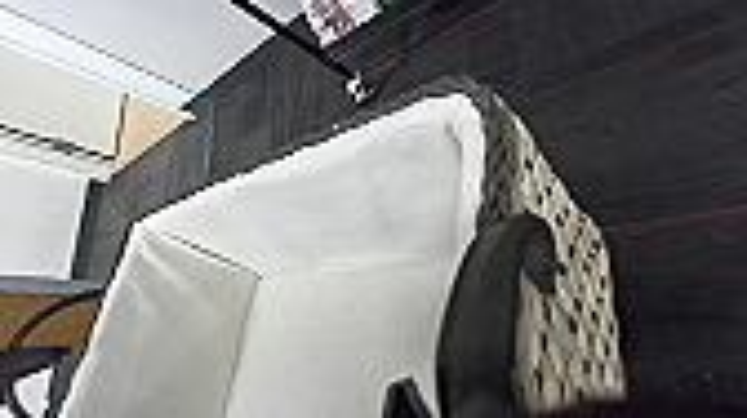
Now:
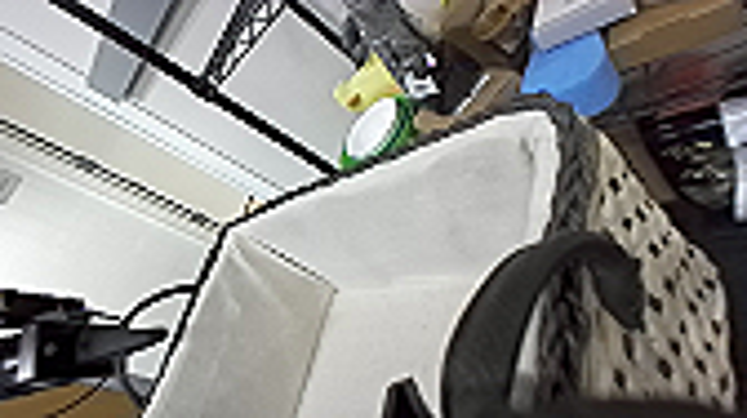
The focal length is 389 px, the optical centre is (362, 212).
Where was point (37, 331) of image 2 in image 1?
out of view
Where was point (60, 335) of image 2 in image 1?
out of view
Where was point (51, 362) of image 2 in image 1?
out of view
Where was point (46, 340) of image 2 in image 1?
out of view
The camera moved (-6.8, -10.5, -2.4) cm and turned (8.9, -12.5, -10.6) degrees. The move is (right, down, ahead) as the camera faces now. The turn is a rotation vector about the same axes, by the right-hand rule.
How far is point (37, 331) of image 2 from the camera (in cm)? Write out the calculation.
Same point in image 1: out of view, so can't triangulate
Depth by eye ≈ 32.0 cm
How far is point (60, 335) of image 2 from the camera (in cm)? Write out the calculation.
Same point in image 1: out of view, so can't triangulate
Depth by eye ≈ 33.2 cm
